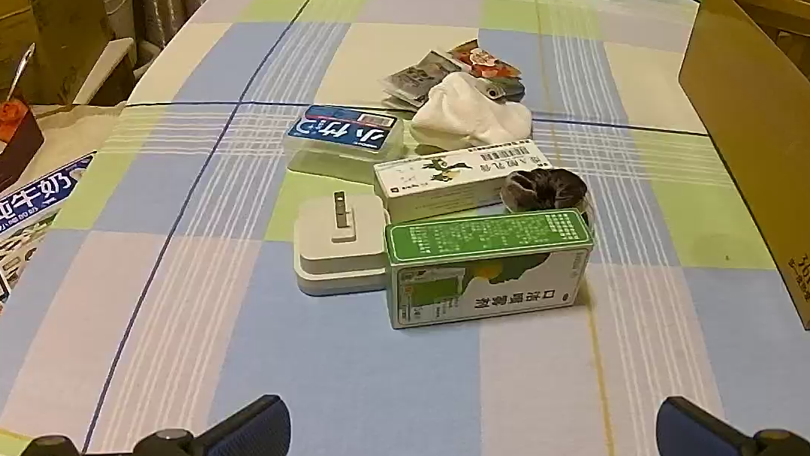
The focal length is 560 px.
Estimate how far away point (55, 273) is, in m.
0.331
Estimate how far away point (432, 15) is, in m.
0.632
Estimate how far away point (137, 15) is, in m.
1.446
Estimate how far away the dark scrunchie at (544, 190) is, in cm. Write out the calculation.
Real size ≈ 6.1 cm
Edges: (500, 190), (587, 188)
Apparent size = √((587 − 500)² + (190 − 188)²) = 87 px
Depth = focal length × real size / apparent size = 560 × 6.1 / 87 = 39.3 cm
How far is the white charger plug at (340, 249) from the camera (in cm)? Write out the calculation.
Real size ≈ 6.8 cm
Edges: (340, 190), (340, 294)
Apparent size = 294 − 190 = 104 px
Depth = focal length × real size / apparent size = 560 × 6.8 / 104 = 36.6 cm
